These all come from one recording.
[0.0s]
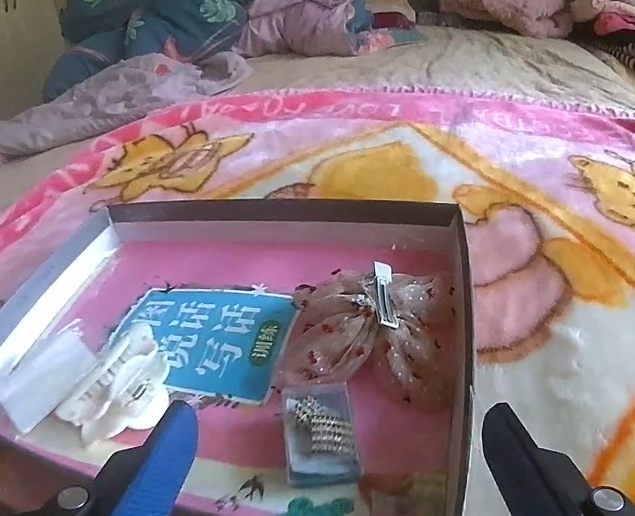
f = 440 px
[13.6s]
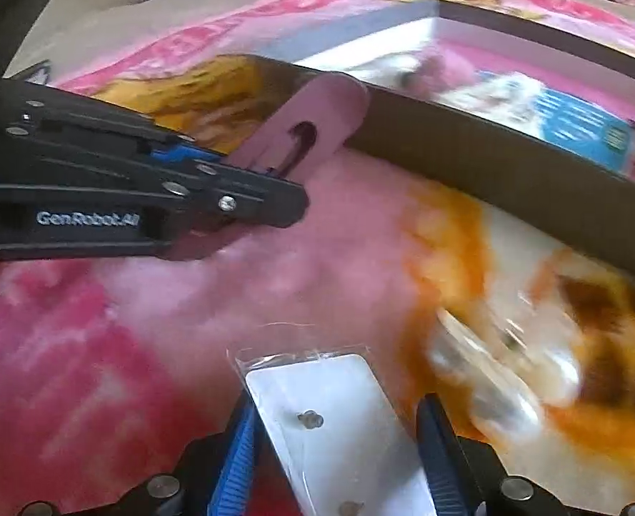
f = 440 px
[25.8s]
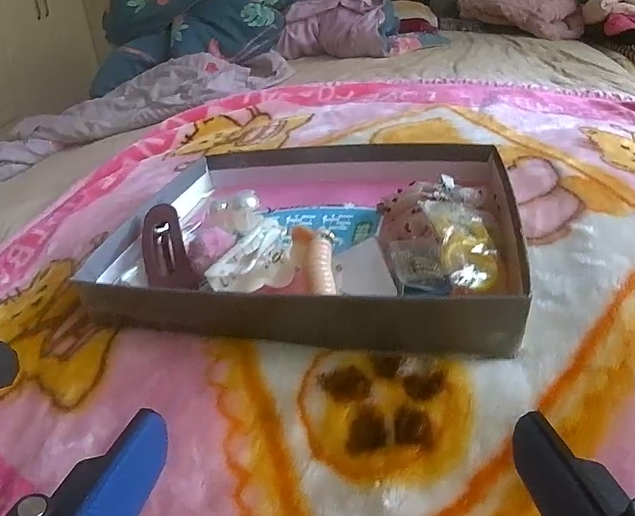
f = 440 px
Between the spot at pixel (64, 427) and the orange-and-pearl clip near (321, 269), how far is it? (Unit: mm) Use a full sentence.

Taking depth into account, the orange-and-pearl clip near (321, 269) and the spot at pixel (64, 427) are 192 millimetres apart.

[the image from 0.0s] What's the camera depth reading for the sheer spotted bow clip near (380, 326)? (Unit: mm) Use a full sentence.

The distance between the lens and the sheer spotted bow clip near (380, 326) is 216 millimetres.

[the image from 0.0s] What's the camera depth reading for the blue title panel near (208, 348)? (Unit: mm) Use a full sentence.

The blue title panel near (208, 348) has a depth from the camera of 255 millimetres.

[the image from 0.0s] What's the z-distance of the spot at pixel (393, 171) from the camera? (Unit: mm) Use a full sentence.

The distance from the camera to the spot at pixel (393, 171) is 426 millimetres.

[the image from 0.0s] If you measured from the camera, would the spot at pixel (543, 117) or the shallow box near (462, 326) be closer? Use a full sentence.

Checking the spot at pixel (543, 117) against the shallow box near (462, 326), the one with less depth is the shallow box near (462, 326).

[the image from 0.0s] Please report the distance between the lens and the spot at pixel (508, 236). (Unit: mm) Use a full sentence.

Measured from the camera, the spot at pixel (508, 236) is 318 millimetres away.

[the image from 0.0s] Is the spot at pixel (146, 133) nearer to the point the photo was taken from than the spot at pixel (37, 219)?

No

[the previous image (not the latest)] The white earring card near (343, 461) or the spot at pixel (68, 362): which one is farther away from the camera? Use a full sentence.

Comparing the white earring card near (343, 461) with the spot at pixel (68, 362), the object at greater depth is the spot at pixel (68, 362).

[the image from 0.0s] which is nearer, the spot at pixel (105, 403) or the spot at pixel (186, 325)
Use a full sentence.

Looking at the spot at pixel (105, 403) and the spot at pixel (186, 325), the camera sits closer to the spot at pixel (105, 403).

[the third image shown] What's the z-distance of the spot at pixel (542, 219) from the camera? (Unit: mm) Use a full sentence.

The camera sees the spot at pixel (542, 219) at a depth of 329 millimetres.

